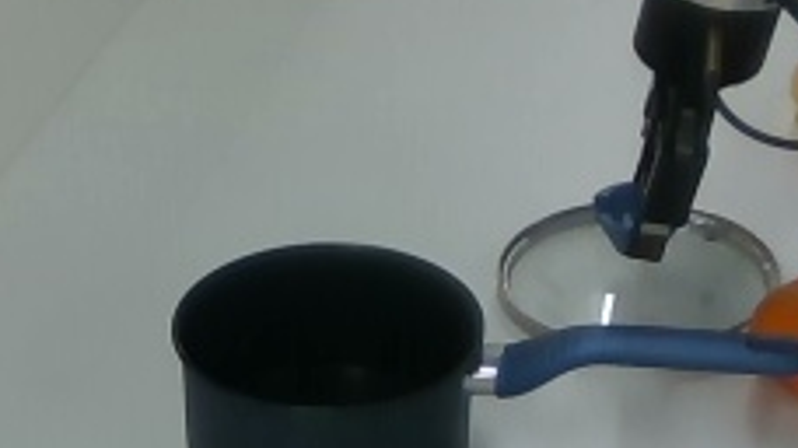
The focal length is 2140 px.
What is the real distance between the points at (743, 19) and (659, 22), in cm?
4.5
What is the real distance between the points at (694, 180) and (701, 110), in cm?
4.0
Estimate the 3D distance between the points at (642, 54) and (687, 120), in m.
0.05
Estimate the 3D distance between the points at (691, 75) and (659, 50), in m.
0.02
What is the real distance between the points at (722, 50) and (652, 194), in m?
0.09
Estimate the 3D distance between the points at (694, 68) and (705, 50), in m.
0.01
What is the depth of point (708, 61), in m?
1.18
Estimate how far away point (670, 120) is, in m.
1.21
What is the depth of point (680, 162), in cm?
119.5
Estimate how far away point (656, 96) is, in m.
1.23
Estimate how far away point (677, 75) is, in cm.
119.4
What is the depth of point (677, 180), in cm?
120.8
